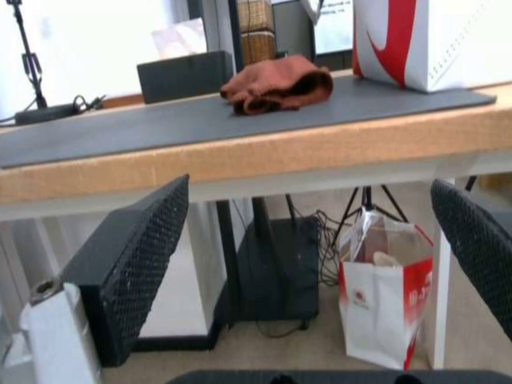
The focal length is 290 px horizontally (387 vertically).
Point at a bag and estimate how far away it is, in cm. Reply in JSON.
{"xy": [385, 268], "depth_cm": 89.3}
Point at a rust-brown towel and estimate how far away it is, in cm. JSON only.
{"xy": [284, 83], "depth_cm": 31.1}
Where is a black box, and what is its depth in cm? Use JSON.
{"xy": [194, 74], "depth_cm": 74.0}
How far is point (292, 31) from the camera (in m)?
2.690
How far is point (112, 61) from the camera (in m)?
0.922
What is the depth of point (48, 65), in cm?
95.2
